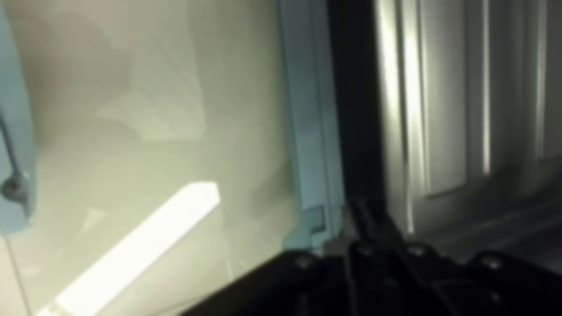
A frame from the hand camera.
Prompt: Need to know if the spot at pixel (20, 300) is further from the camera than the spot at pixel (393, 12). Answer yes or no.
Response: yes

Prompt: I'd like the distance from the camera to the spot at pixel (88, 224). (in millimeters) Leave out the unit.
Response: 231

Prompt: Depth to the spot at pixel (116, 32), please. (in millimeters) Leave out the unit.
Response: 223

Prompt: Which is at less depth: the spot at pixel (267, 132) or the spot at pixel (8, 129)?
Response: spot at pixel (8, 129)

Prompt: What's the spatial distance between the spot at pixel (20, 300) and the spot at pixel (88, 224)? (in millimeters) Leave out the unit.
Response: 49

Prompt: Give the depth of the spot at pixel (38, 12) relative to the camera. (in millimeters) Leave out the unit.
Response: 207

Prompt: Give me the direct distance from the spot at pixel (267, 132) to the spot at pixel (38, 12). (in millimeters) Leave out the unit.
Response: 130

